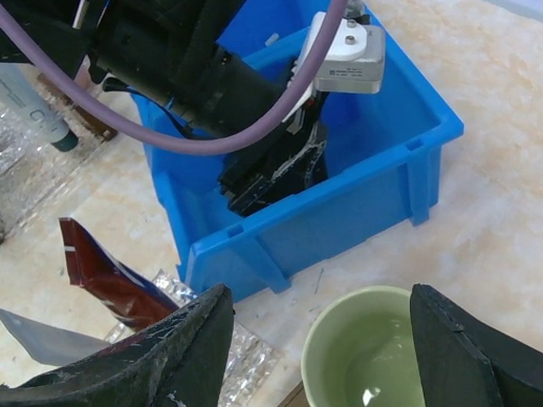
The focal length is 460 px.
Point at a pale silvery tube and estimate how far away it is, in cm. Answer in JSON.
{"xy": [33, 339], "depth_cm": 23.8}
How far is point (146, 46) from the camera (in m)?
0.254
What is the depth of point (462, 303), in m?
0.367
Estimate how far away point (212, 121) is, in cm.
29.7
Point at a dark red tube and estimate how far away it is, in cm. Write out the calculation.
Location: (111, 279)
Opposite edges: (92, 295), (119, 262)
Size in the image = √((119 - 92)² + (295 - 262)²) = 43 px
Actual size ≈ 2.4 cm
Depth = focal length × actual size / size in the image = 460 × 2.4 / 43 = 25.7 cm
